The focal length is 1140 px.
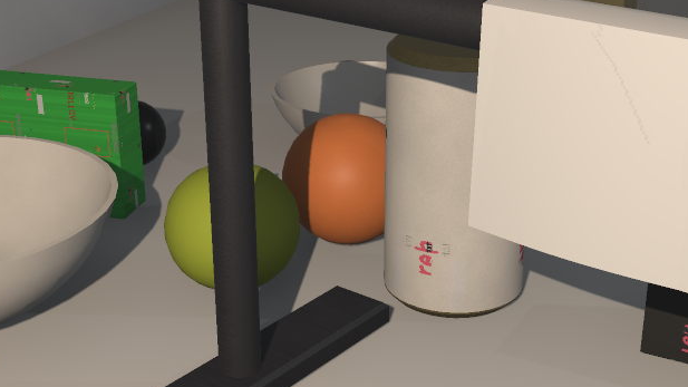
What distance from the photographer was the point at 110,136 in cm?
60.0

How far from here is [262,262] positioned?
1.699 feet

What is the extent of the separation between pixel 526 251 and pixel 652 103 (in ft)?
0.948

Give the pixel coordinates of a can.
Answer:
(438, 187)

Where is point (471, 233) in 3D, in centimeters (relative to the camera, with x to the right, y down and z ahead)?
(5.5, 1.7, 49.6)

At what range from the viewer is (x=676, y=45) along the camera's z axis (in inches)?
11.35

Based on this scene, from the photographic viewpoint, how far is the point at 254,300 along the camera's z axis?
1.446 feet

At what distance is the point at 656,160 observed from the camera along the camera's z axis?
0.983ft

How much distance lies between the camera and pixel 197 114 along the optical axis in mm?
778

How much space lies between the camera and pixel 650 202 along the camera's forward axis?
0.304 meters

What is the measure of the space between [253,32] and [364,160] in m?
0.446

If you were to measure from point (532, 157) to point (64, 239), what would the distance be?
22.8 centimetres

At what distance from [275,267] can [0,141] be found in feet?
0.547

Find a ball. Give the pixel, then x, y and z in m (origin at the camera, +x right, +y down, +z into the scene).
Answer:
(339, 177), at (-0.002, -0.007, 0.549)

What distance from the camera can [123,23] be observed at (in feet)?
3.276

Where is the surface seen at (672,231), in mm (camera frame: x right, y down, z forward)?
(88, 10, 302)
